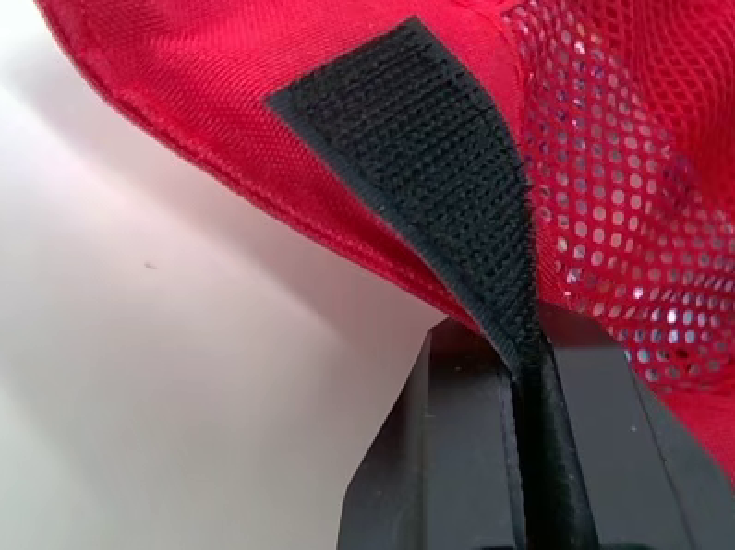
1. Distance of the spot at [130, 96] from the lens? In millimetres, please. Roughly is fine. Digits only.
94
2. Is the spot at [163, 117] more remote from the camera than the spot at [715, 340]? (yes/no)
no
3. Based on this photo, what's the distance between the spot at [163, 117] and the spot at [168, 259]? In millimetres, please. Roughly is fine. Digits only.
26
4. For this image, is the camera closer to the spot at [266, 283] or not, when compared with the spot at [521, 298]? (yes/no)
no
5. What depth does the camera see the spot at [8, 222] at? In millimetres, please. Roughly is fine. Digits only.
109
6. What depth would a depth sensor at the camera report for the spot at [168, 259]? In millimetres, please. Roughly is fine. Digits only.
113
